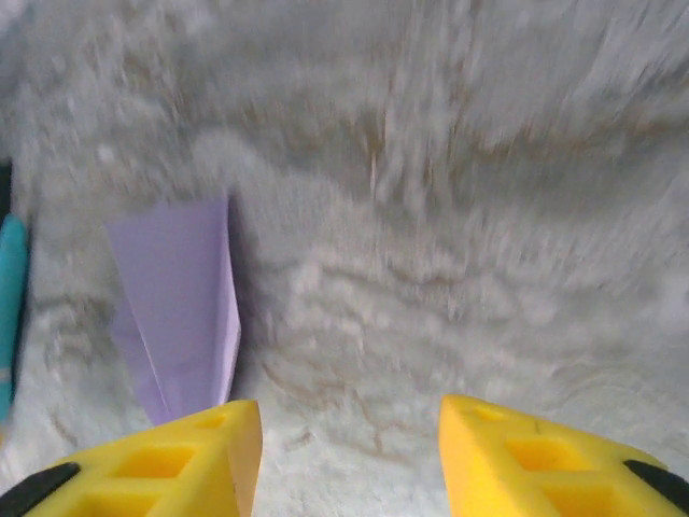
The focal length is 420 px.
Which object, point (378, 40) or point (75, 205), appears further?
point (75, 205)

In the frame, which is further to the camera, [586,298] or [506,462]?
[586,298]

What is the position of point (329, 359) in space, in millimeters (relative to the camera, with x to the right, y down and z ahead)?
(-9, 55, 230)

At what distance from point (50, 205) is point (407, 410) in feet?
1.494

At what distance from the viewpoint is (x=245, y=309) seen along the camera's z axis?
0.270 meters

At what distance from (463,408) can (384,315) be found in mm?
130

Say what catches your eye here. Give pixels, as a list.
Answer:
- plane (183,307)

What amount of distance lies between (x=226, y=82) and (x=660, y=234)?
0.903 feet

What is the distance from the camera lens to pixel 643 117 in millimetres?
157

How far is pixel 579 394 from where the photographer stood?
0.531ft

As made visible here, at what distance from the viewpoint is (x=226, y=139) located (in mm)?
294

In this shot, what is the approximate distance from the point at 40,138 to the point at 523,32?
1.746 feet

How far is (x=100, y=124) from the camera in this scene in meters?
0.404

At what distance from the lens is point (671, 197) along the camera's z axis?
0.494 feet

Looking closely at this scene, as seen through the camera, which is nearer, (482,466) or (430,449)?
(482,466)

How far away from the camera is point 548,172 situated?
0.174m

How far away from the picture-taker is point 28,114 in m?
0.515

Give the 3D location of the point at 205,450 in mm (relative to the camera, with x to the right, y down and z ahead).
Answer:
(-23, 31, 68)
